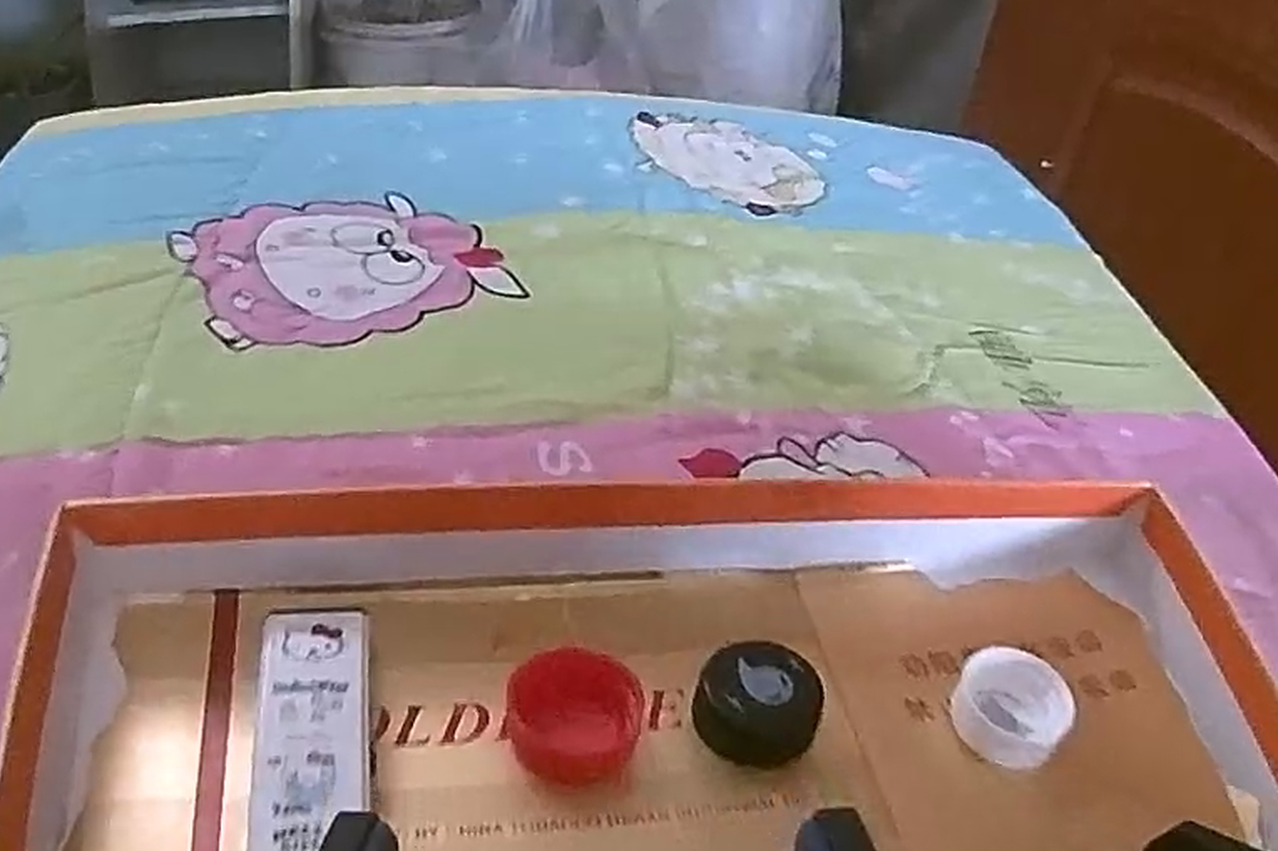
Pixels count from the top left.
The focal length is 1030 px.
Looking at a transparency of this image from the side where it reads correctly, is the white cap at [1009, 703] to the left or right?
right
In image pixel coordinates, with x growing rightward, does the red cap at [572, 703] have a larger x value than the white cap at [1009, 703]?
no
